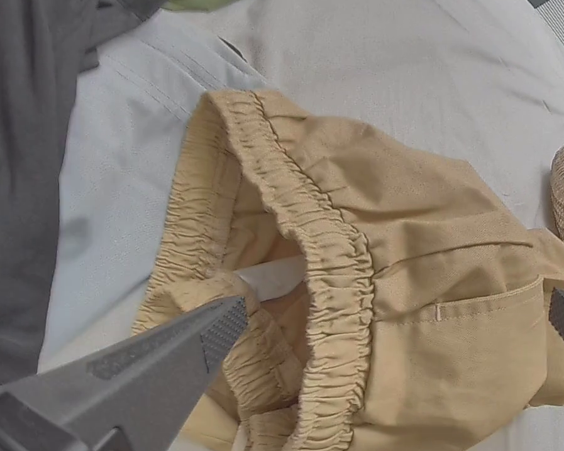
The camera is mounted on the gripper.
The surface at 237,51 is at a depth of 23.9 cm.
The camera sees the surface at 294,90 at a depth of 26.0 cm.
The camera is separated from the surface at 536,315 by 14.1 cm.
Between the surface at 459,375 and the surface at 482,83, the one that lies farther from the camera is the surface at 482,83.
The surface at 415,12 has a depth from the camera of 36.3 cm.
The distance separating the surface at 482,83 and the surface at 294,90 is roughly 35.7 cm.
